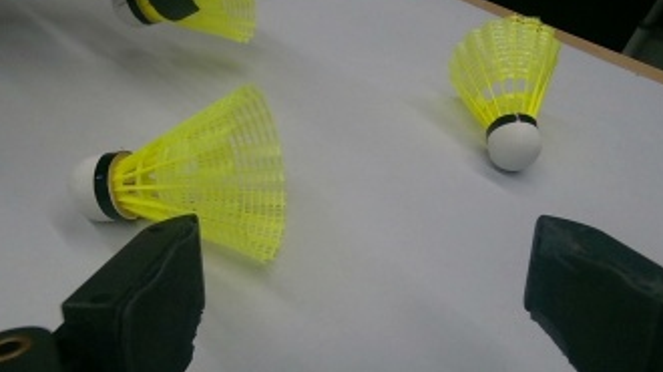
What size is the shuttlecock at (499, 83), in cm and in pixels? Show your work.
Real span: about 7.3 cm
Endpoints: (488, 144), (512, 17)
Span in pixels = sqrt((512 - 488)^2 + (144 - 17)^2) = 129 px
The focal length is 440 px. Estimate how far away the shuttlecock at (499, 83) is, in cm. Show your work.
Depth = focal length * real span / span in pixels = 440 * 7.3 / 129 = 24.9 cm
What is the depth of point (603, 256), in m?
0.074
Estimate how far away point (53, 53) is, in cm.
26.5
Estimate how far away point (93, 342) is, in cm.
6.2
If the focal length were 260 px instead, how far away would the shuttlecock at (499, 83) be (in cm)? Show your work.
Depth = focal length * real span / span in pixels = 260 * 7.3 / 129 = 14.7 cm
